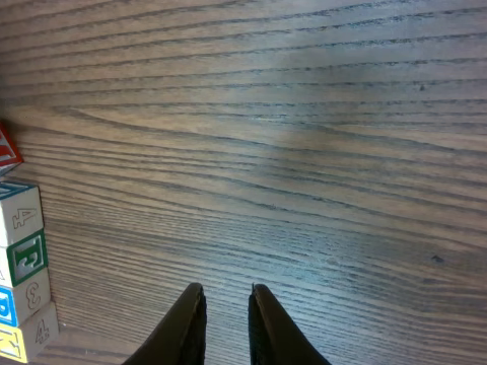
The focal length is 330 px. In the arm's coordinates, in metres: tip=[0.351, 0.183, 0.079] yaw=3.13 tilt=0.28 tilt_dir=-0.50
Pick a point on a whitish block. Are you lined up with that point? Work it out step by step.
Whitish block: pixel (19, 343)
Spot straight below the gripper: (266, 201)
Error right in the image ≈ -0.159 m
Error up in the image ≈ -0.109 m
Image right, in the arm's axes = (cos(yaw), sin(yaw)) = (cos(3.13), sin(3.13)) = (-1.000, 0.012)
Image up, in the arm's axes = (-sin(yaw), cos(yaw)) = (-0.012, -1.000)
Move = error right × image right + error up × image up = -0.159 × (-1.000, 0.012) + (-0.109) × (-0.012, -1.000) = (0.160, 0.107) m
Goal = tip + move = (0.351, 0.183) + (0.160, 0.107) = (0.511, 0.290) m
Distance to move = √(0.160² + 0.107²) = 0.192 m
Lined up (within 0.02 m)? 0.192 ≥ 0.02, so no
